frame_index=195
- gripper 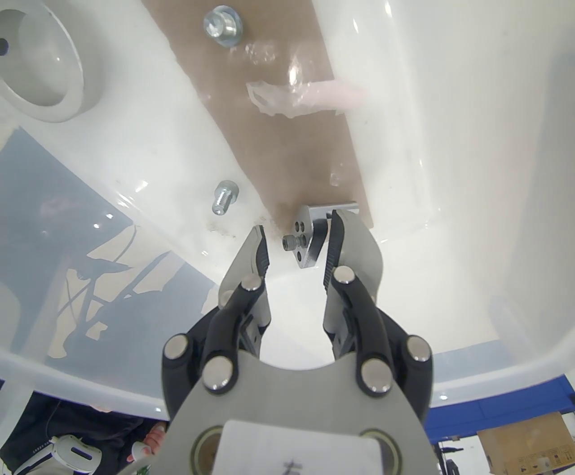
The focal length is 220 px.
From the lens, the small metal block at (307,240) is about thirteen centimetres away.
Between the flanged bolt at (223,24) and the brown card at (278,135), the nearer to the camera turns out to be the flanged bolt.
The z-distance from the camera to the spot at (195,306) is eighteen centimetres.
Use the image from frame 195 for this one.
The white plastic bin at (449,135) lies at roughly eleven centimetres from the camera.
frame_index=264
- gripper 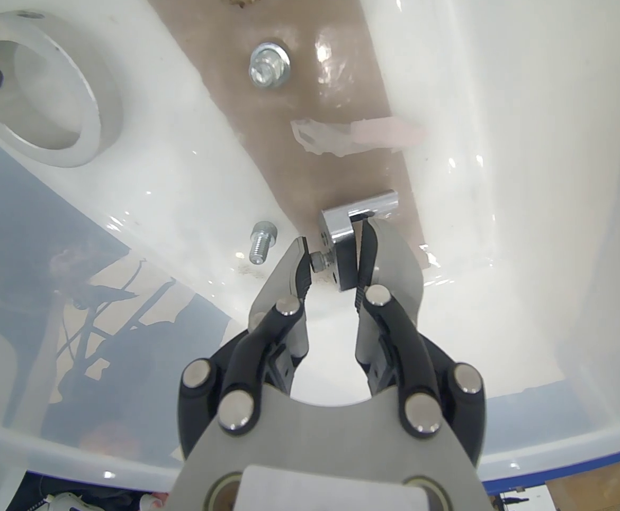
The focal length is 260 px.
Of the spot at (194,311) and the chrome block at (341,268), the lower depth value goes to the chrome block at (341,268).
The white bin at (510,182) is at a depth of eleven centimetres.
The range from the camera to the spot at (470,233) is fourteen centimetres.
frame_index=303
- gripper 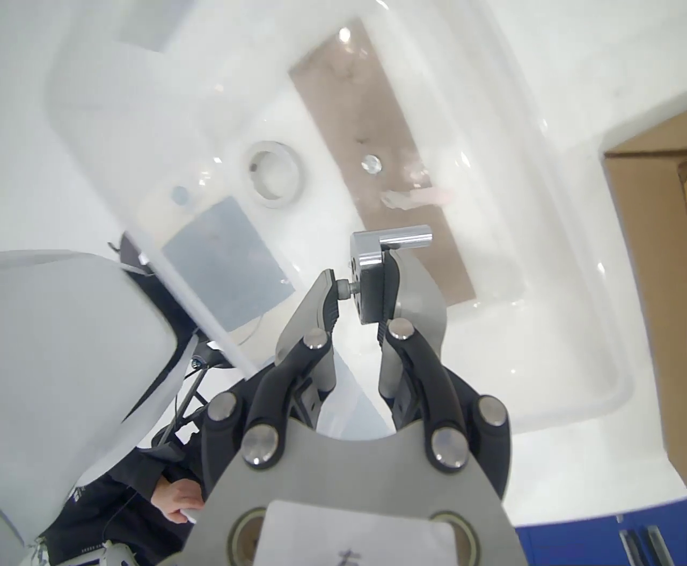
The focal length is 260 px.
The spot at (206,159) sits twenty-one centimetres from the camera.
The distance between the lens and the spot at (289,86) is eighteen centimetres.
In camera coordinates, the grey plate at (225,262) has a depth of twenty-one centimetres.
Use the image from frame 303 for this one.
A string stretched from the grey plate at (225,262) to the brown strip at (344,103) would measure fifteen centimetres.
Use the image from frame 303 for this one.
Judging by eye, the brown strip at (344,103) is eighteen centimetres from the camera.
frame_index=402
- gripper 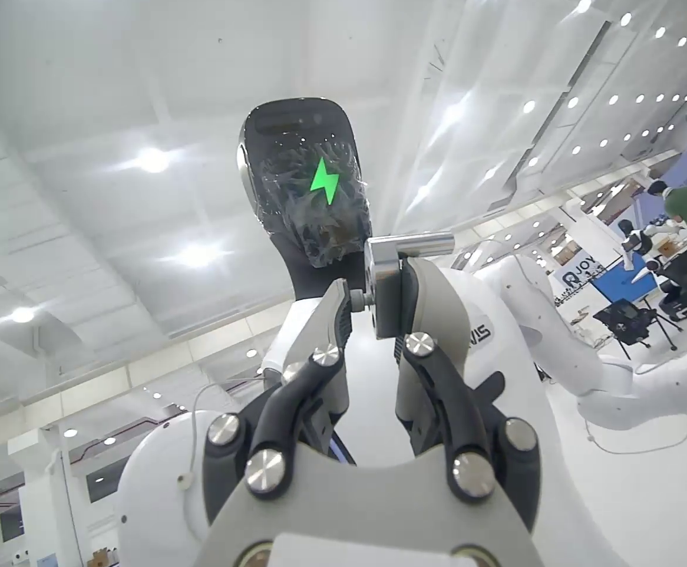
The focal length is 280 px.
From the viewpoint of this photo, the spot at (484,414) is seven centimetres away.
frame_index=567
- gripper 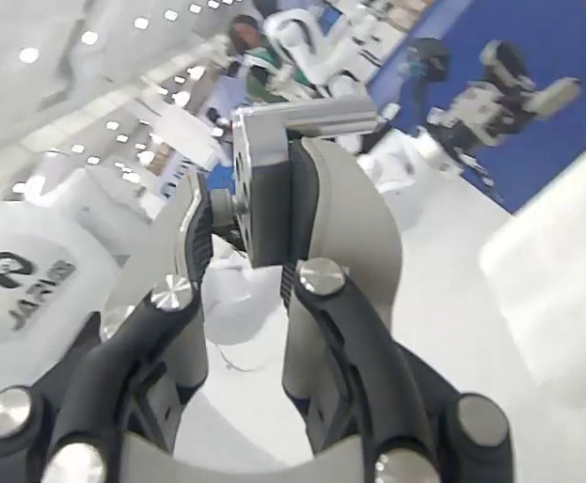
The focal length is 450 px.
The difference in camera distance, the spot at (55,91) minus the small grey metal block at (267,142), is five hundred forty-eight centimetres.
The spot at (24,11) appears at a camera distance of four hundred thirty-six centimetres.
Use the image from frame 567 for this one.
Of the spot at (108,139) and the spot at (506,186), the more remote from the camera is the spot at (108,139).
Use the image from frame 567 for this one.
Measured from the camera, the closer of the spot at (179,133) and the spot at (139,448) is the spot at (139,448).
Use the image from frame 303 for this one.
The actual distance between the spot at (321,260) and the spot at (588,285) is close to twenty-one centimetres.
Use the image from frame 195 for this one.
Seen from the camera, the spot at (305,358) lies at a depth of thirty-five centimetres.
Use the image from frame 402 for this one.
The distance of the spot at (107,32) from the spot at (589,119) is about seven hundred eighty-one centimetres.
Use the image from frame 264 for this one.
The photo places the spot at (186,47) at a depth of eight centimetres.
